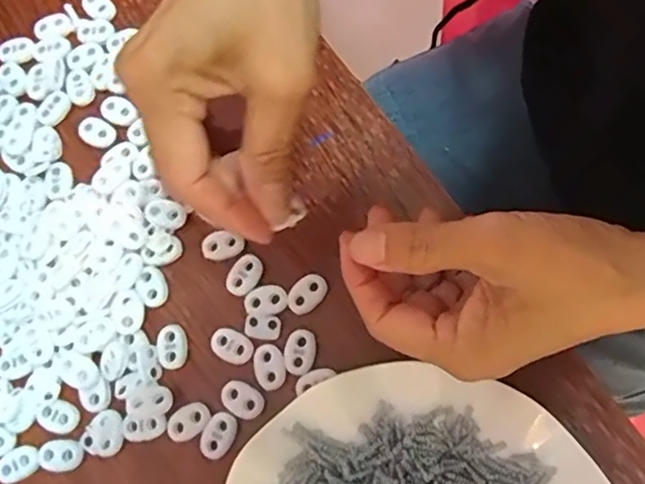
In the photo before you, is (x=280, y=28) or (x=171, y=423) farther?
(x=171, y=423)

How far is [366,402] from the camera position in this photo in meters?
0.282

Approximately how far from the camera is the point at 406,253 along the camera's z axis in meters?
0.234

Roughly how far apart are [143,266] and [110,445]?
93 millimetres

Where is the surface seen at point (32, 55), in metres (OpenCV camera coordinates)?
(-0.175, -0.113, 0.376)

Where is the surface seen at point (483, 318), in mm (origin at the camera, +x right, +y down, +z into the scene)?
(63, 30, 229)

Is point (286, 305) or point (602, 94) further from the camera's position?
point (602, 94)

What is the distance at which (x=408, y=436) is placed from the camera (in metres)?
0.274

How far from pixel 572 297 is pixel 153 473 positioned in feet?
0.741

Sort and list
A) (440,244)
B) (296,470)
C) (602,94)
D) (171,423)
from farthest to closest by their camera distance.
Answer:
(602,94) → (171,423) → (296,470) → (440,244)

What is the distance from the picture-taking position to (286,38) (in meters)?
0.230

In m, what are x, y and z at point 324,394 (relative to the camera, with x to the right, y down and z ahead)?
(0.001, 0.072, 0.282)

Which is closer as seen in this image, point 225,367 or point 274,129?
point 274,129

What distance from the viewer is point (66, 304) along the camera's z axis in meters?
0.325

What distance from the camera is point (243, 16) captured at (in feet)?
0.733

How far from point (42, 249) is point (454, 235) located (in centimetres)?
23.0

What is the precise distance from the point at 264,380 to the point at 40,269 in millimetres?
136

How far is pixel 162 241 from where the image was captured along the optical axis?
329mm

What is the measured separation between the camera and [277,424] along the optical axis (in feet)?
0.929

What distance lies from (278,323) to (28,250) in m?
0.143

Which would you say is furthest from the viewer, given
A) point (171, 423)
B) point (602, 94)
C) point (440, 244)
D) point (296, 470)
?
point (602, 94)

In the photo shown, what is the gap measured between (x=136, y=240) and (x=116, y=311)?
0.039m

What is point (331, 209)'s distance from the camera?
12.87 inches
